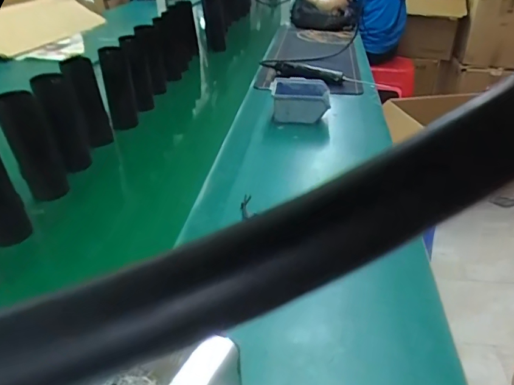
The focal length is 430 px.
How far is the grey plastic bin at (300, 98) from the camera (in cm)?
106.9
